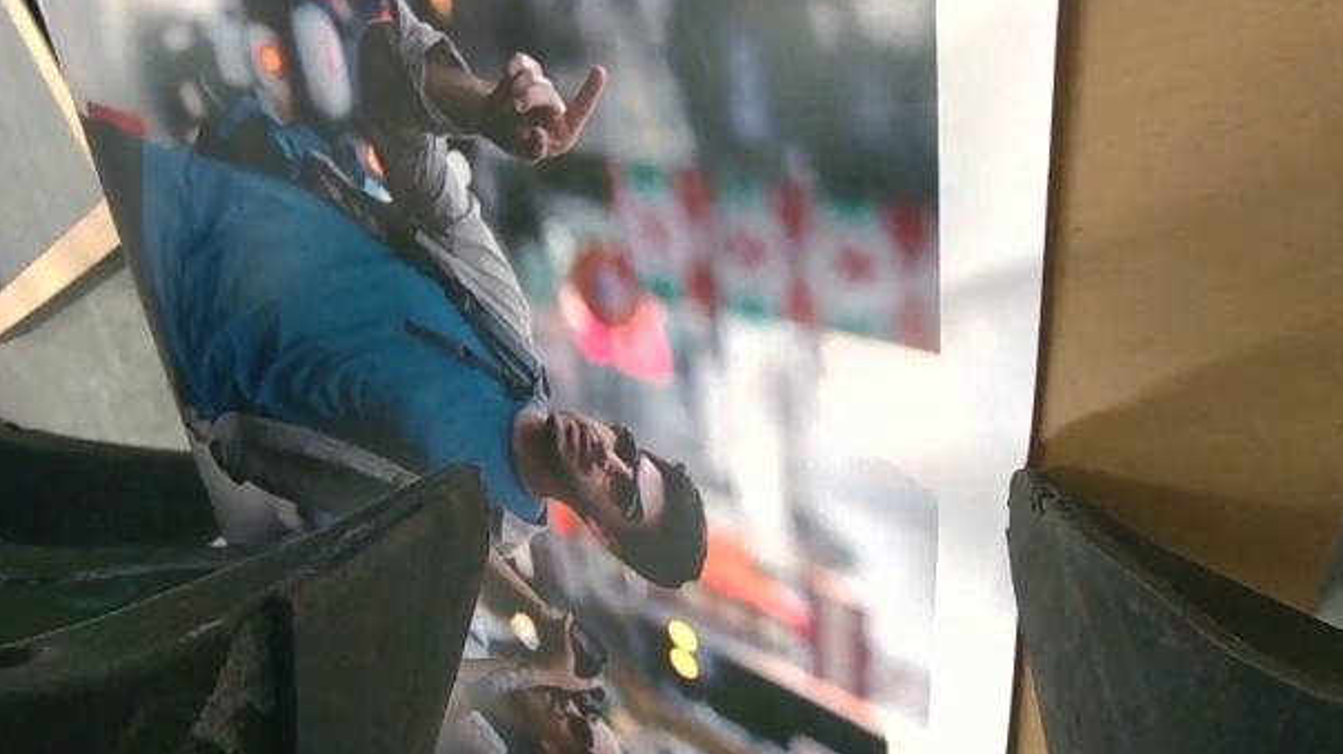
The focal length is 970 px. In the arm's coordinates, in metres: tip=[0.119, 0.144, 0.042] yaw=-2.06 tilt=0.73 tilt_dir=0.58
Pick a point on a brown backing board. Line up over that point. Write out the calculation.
Brown backing board: pixel (1284, 132)
Spot straight below the gripper: (849, 401)
Gap right in the picture: about 0.055 m
Gap up in the picture: about 0.058 m
Picture right, in the arm's axes = (cos(yaw), sin(yaw)) = (cos(-2.06), sin(-2.06)) = (-0.470, -0.883)
Picture up, in the arm's axes = (-sin(yaw), cos(yaw)) = (0.883, -0.470)
Move = gap right * picture right + gap up * picture up = 0.055 * (-0.470, -0.883) + 0.058 * (0.883, -0.470) = (0.025, -0.076) m
Target = tip + move = (0.119, 0.144) + (0.025, -0.076) = (0.144, 0.068) m
Length of the move = sqrt(0.025^2 + (-0.076)^2) = 0.080 m
Lined up already (within 0.02 m)? 0.080 >= 0.02, so no
